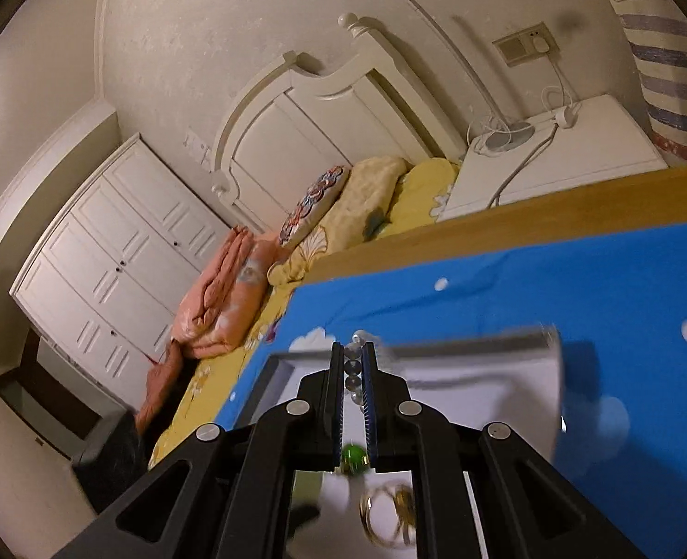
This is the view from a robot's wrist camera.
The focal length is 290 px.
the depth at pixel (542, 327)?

11.8 centimetres.

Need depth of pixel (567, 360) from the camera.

12.1 centimetres.

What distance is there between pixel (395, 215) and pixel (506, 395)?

73.1 centimetres.

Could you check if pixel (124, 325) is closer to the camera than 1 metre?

No.

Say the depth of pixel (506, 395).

13.6 centimetres.

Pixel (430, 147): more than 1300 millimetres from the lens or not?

No.

